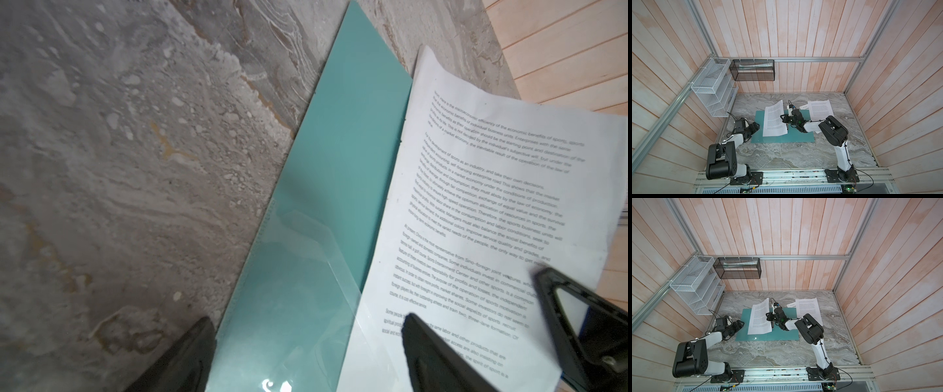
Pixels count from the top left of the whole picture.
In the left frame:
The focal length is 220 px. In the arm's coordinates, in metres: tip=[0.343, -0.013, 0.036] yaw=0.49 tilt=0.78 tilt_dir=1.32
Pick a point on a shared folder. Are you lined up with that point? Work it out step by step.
Shared folder: at (333, 153)
Going straight down, the gripper lands at: (277, 308)
Error right in the image ≈ 0.037 m
Error up in the image ≈ 0.084 m
Image right, in the arm's axes = (cos(yaw), sin(yaw)) = (cos(0.49), sin(0.49)) = (0.882, 0.471)
Image up, in the arm's axes = (-sin(yaw), cos(yaw)) = (-0.471, 0.882)
Move = error right × image right + error up × image up = 0.037 × (0.882, 0.471) + 0.084 × (-0.471, 0.882) = (-0.007, 0.092) m
New position = tip + move = (0.343, -0.013) + (-0.007, 0.092) = (0.336, 0.079) m
Distance to move = √((-0.007)² + 0.092²) = 0.092 m
Lined up (within 0.02 m)? 0.092 ≥ 0.02, so no
